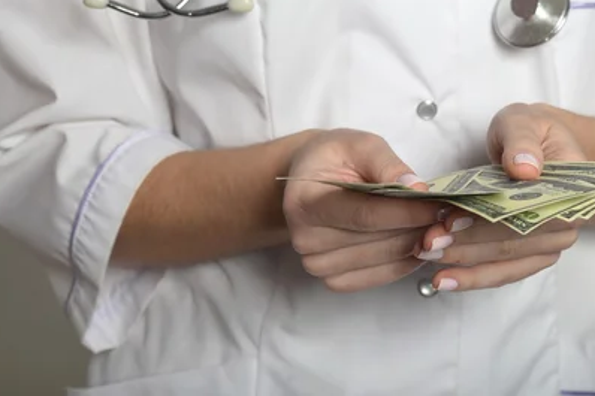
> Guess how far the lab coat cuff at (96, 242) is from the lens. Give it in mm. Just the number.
1101
